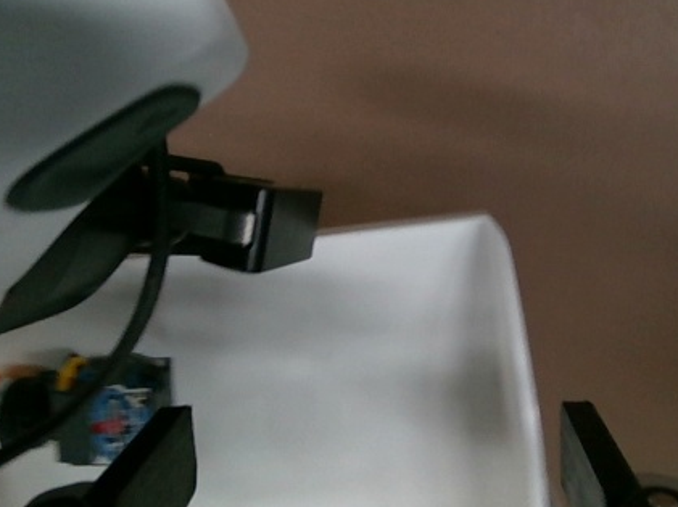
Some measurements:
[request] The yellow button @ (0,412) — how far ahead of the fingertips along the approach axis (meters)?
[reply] About 0.077 meters.
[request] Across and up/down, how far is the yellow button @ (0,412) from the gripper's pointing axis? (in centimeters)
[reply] 15.4 centimeters left and 3.8 centimeters down.
